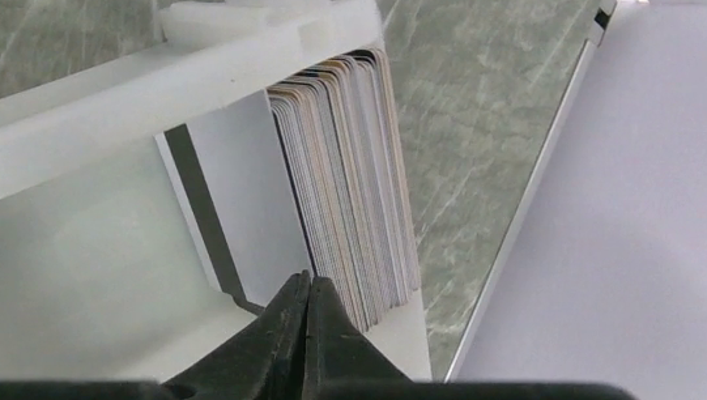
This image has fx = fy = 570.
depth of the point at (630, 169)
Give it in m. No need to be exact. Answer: 0.33 m
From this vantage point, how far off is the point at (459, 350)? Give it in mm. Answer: 330 mm
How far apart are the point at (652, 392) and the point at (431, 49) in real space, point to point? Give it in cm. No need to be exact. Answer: 21 cm
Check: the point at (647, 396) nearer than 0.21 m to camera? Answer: No
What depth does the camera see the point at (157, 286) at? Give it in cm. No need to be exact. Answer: 19 cm
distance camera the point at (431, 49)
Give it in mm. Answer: 243 mm
